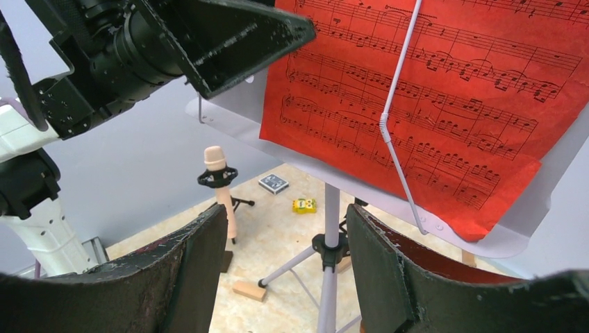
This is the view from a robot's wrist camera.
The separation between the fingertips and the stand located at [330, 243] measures twenty-nine centimetres.
